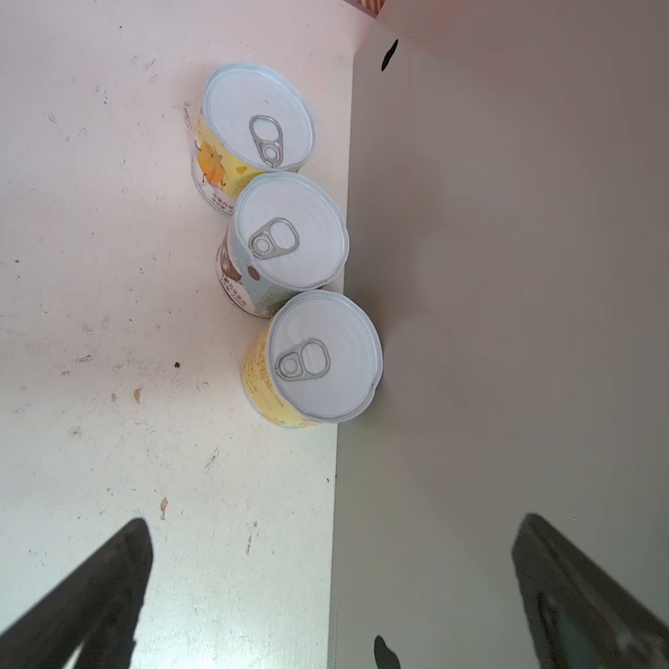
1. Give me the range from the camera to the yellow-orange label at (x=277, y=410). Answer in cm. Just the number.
22.7
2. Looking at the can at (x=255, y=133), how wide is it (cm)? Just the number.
8.8
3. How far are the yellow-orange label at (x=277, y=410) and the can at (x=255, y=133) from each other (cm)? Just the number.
16.3
